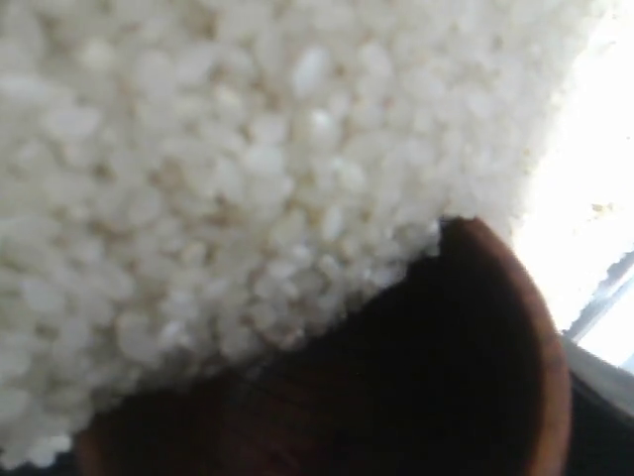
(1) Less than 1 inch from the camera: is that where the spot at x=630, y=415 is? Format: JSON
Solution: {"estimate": false}
